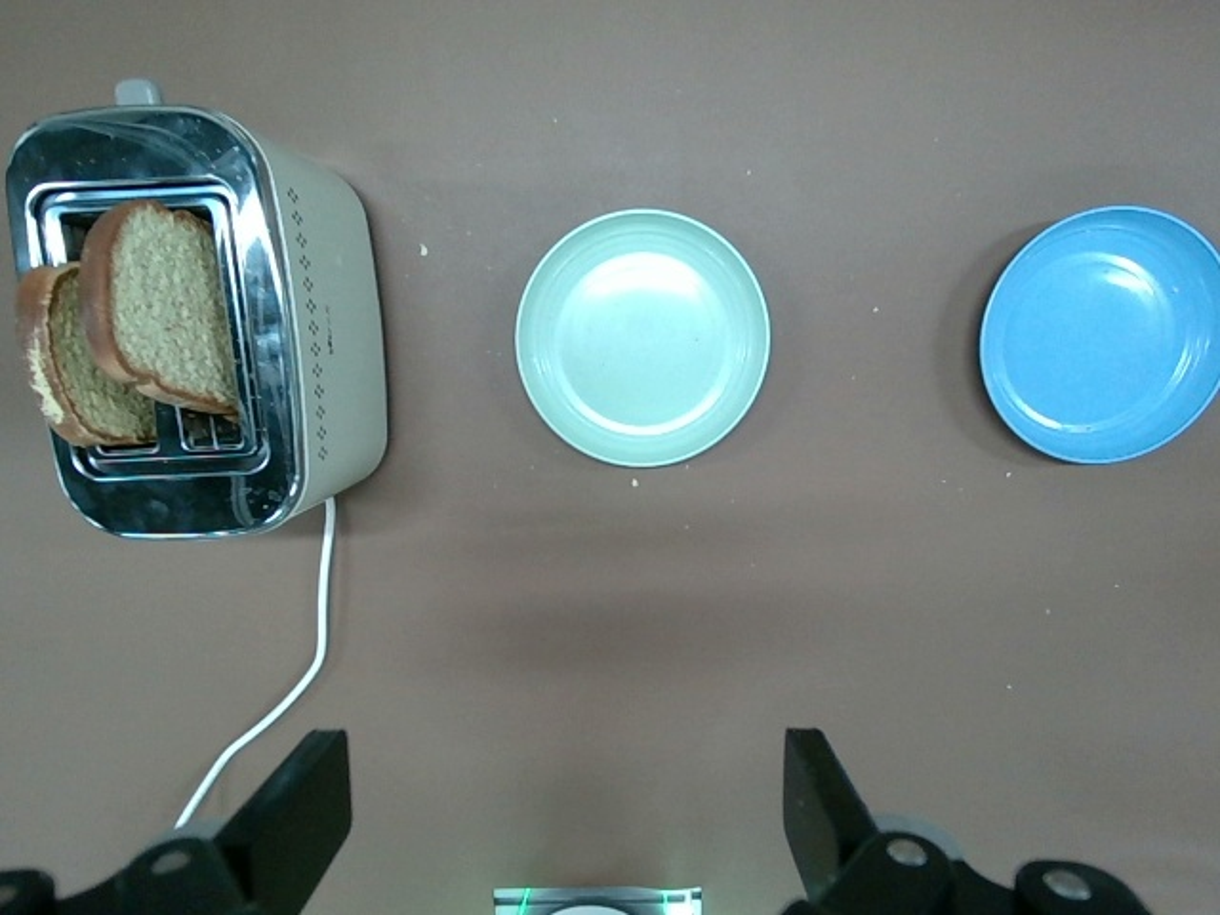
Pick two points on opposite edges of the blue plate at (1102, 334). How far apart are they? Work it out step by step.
True size ~ 19.8 cm
Edge pixels: (1098, 208), (1098, 464)
Size in the image = 464 - 208 = 256 px
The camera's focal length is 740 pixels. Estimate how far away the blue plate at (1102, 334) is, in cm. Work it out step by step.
Depth = focal length * true size / size in the image = 740 * 19.8 / 256 = 57.2 cm
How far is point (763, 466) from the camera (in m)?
0.616
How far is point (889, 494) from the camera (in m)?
0.618
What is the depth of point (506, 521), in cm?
62.9
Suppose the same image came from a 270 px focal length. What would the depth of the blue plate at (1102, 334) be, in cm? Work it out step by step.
Depth = focal length * true size / size in the image = 270 * 19.8 / 256 = 20.9 cm
